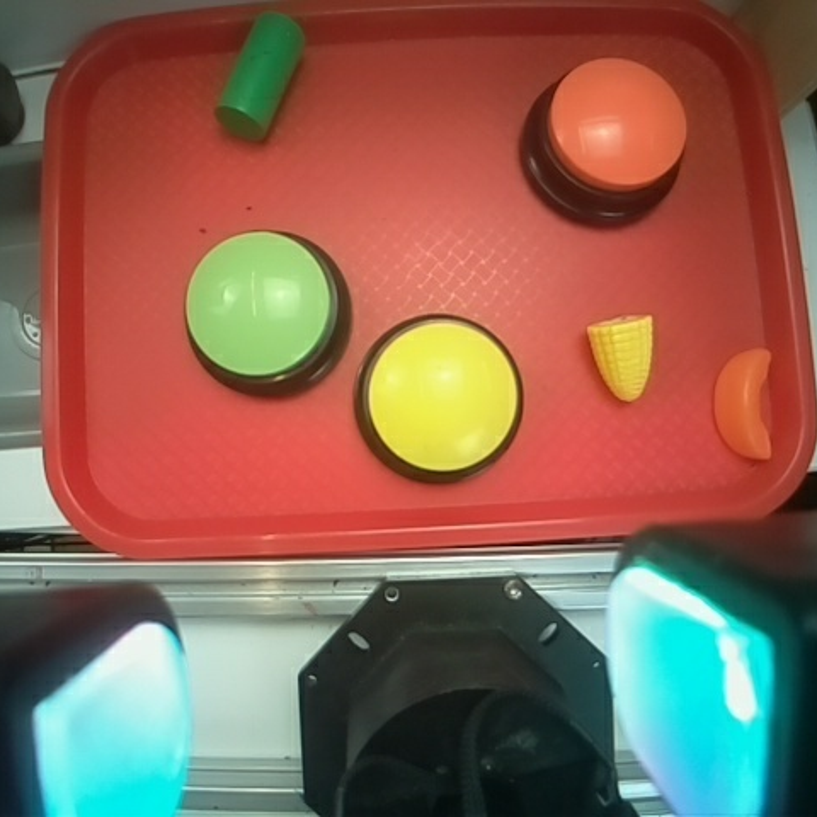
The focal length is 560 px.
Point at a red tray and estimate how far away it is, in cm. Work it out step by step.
Pixel: (428, 513)
Opposite edges: (42, 285), (801, 264)
Apparent span = sqrt((801 - 42)^2 + (285 - 264)^2) = 759 px
Physical span ≈ 42.5 cm
Depth = focal length * physical span / apparent span = 560 * 42.5 / 759 = 31.4 cm
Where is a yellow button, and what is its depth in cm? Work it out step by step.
Pixel: (439, 394)
Opposite edges: (354, 399), (521, 399)
Apparent span = 521 - 354 = 167 px
Physical span ≈ 8.5 cm
Depth = focal length * physical span / apparent span = 560 * 8.5 / 167 = 28.5 cm
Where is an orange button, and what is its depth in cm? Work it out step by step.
Pixel: (617, 125)
Opposite edges: (547, 125), (686, 125)
Apparent span = 686 - 547 = 139 px
Physical span ≈ 7.5 cm
Depth = focal length * physical span / apparent span = 560 * 7.5 / 139 = 30.2 cm
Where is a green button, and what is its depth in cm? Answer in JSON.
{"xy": [264, 308], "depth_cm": 28.3}
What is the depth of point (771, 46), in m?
0.301
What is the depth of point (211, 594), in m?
0.300
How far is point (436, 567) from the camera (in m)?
0.300
